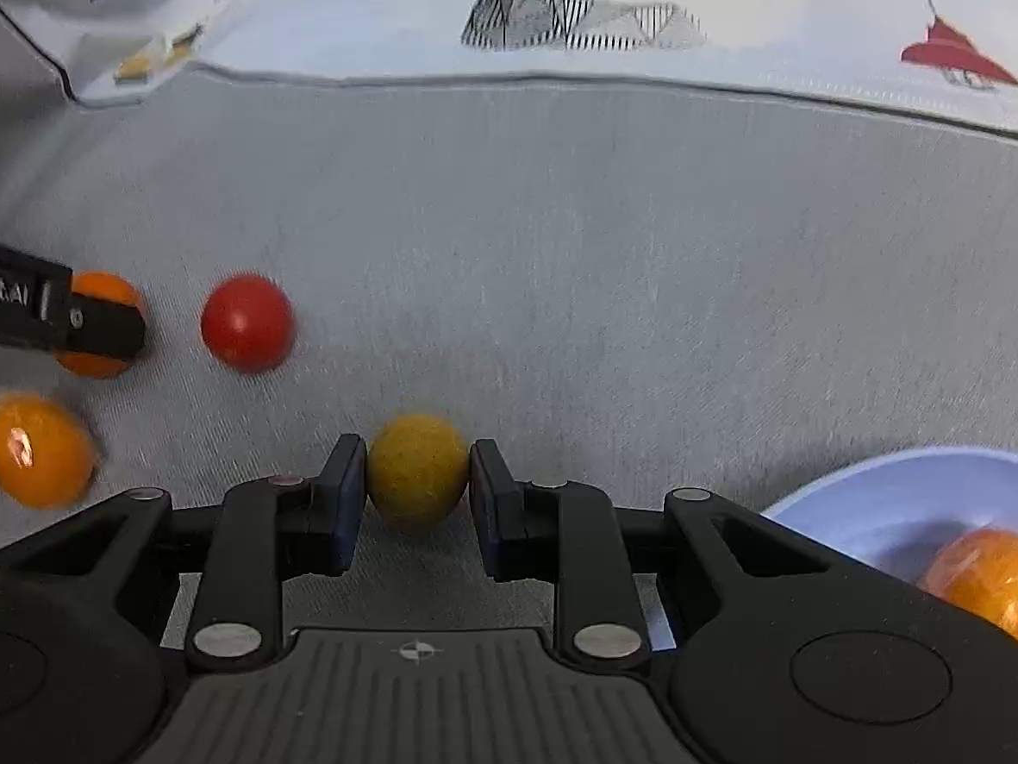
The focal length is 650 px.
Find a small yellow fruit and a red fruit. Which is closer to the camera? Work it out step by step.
Small yellow fruit: pixel (417, 479), depth ≈ 13.2 cm
Red fruit: pixel (246, 322), depth ≈ 19.9 cm
Comparison: 13.2 < 19.9
Closer to the camera: small yellow fruit
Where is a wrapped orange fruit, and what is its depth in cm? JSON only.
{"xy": [35, 449], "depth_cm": 16.8}
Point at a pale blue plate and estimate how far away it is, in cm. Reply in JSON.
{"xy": [883, 501], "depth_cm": 12.5}
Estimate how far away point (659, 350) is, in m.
0.18
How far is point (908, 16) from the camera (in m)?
0.25
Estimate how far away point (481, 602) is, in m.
0.15
